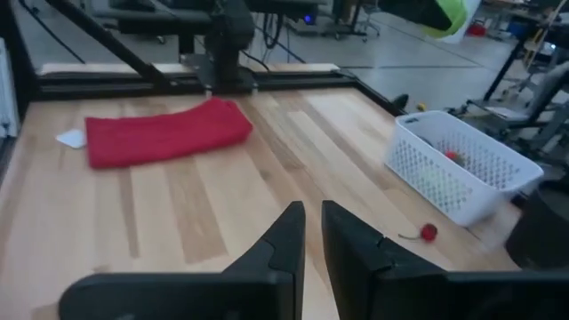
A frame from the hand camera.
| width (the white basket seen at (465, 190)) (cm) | 17.9 |
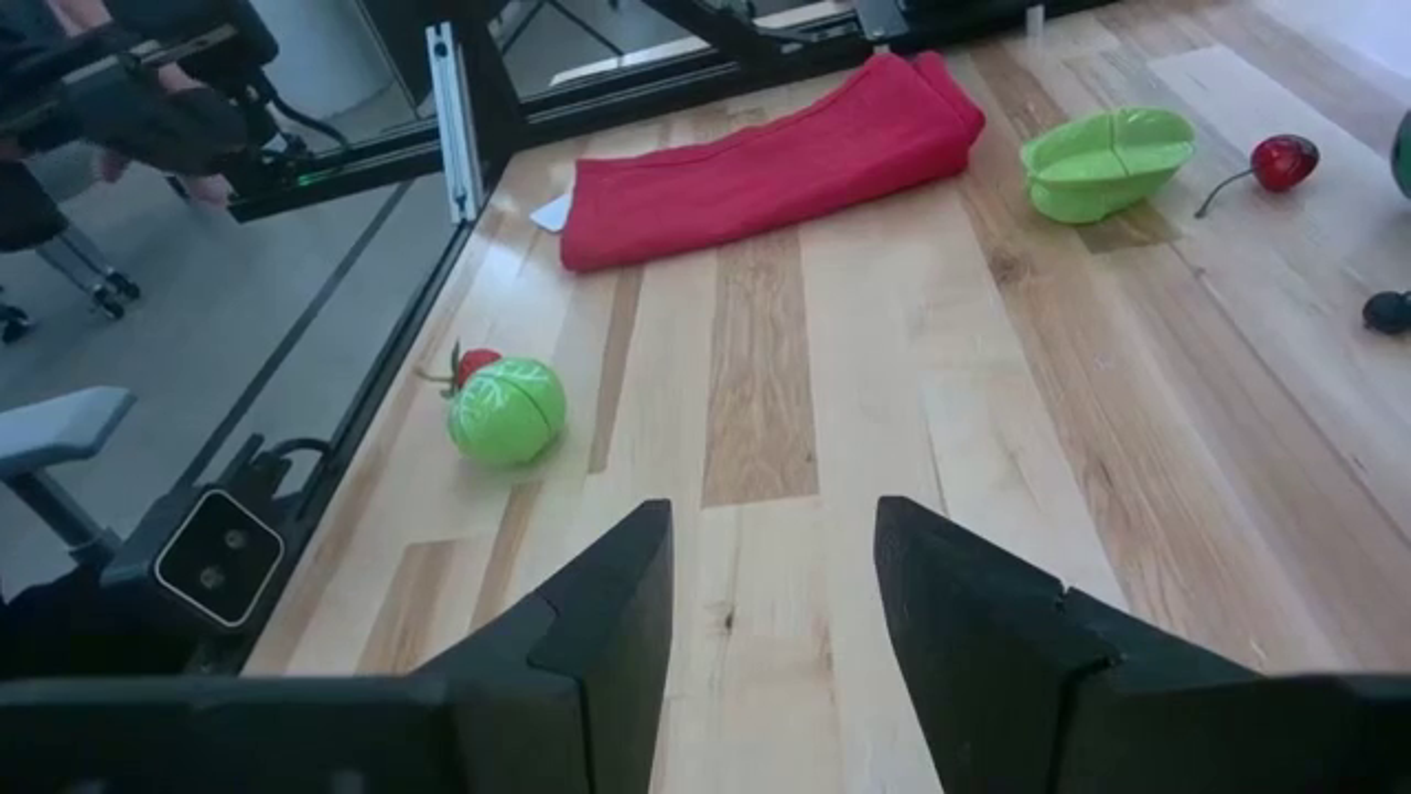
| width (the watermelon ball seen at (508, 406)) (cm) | 4.7 |
